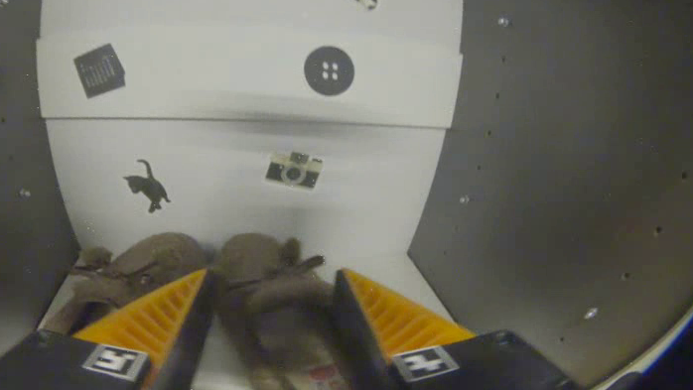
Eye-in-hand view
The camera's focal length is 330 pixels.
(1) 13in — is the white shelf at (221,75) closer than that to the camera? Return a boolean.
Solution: True
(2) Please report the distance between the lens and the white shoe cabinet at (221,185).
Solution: 9.6in.
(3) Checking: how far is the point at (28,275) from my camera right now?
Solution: 6.0in.
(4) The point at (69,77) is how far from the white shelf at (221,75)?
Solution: 4.8in.
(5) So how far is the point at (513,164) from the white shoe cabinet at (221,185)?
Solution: 8.6in.
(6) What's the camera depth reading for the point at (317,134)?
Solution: 9.7in.
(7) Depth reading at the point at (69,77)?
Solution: 6.3in.
